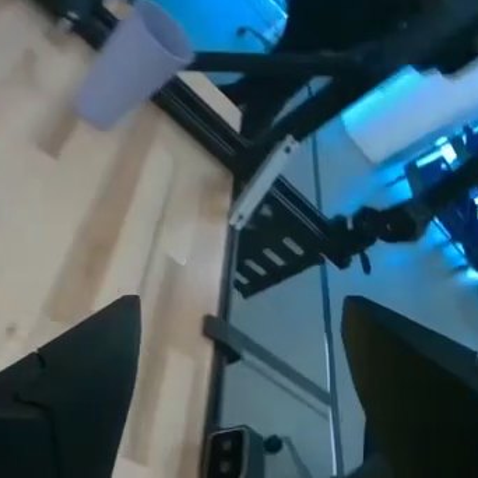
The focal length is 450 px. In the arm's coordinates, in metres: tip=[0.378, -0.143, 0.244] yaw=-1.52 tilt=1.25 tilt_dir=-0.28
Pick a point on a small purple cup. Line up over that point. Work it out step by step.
Small purple cup: at (130, 64)
Spot straight below the gripper: left of the picture
Gap right in the picture ≈ 0.019 m
Gap up in the picture ≈ 0.373 m
Picture right, in the arm's axes = (cos(yaw), sin(yaw)) = (cos(-1.52), sin(-1.52)) = (0.051, -0.999)
Picture up, in the arm's axes = (-sin(yaw), cos(yaw)) = (0.999, 0.051)
Move = gap right * picture right + gap up * picture up = 0.019 * (0.051, -0.999) + 0.373 * (0.999, 0.051) = (0.374, 0.000) m
Target = tip + move = (0.378, -0.143) + (0.374, 0.000) = (0.752, -0.143) m
Distance to move = sqrt(0.374^2 + 0.000^2) = 0.374 m
Lined up already (within 0.02 m)? 0.374 >= 0.02, so no
